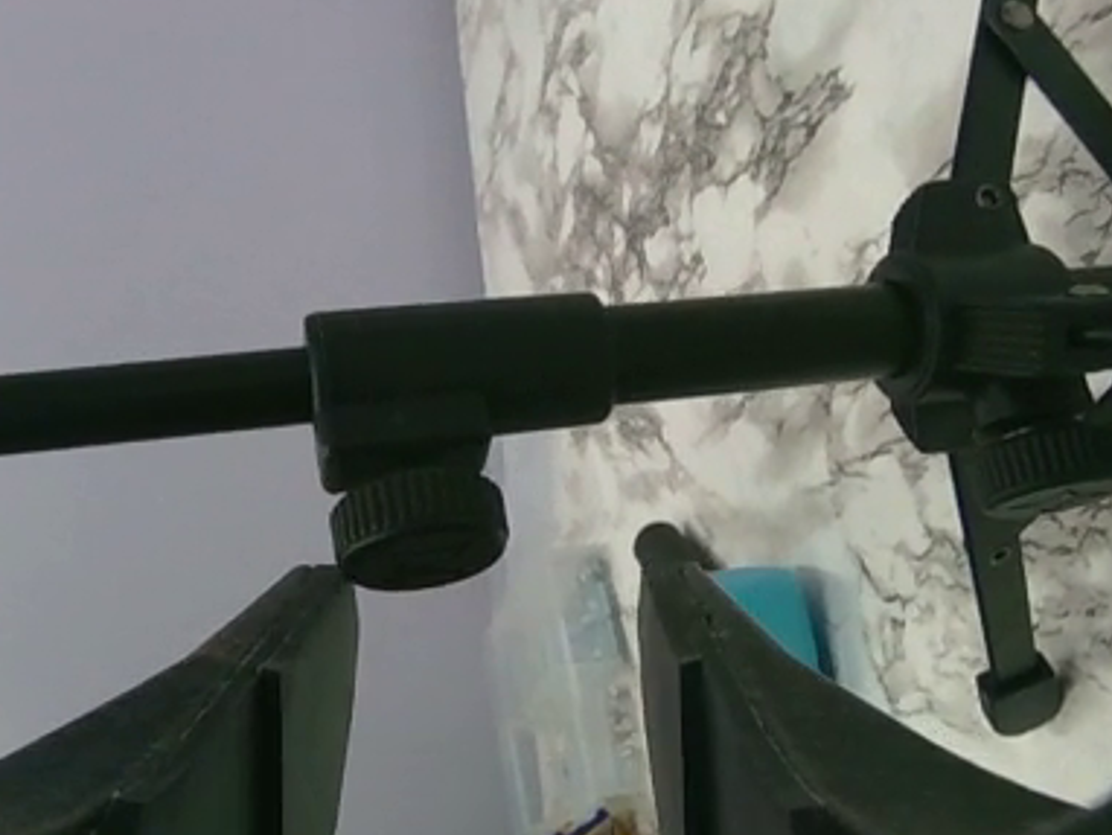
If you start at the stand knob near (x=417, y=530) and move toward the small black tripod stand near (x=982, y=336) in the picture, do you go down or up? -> up
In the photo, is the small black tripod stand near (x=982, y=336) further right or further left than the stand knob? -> right
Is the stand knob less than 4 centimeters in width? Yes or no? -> yes
